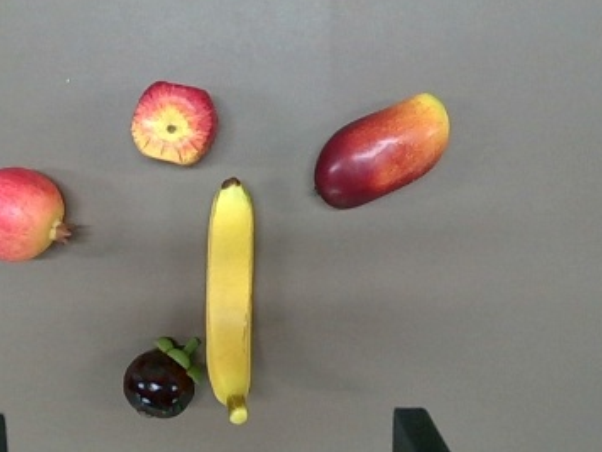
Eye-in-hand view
Operator: hand lined up w/ the banana at 232,295 to within 5 cm?
Robot: nope
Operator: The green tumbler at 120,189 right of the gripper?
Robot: not in this picture
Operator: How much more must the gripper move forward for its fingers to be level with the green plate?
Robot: not visible
